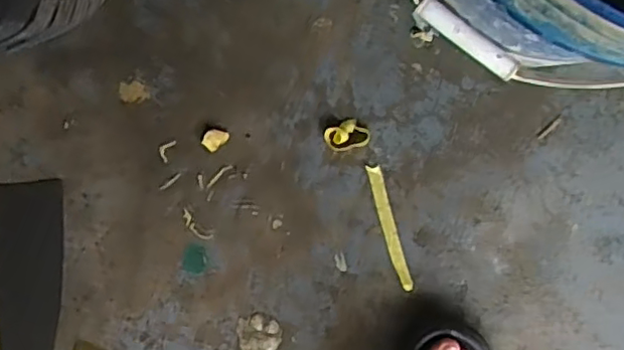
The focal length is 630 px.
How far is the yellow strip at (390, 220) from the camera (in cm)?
69.6
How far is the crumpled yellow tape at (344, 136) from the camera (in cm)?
68.2
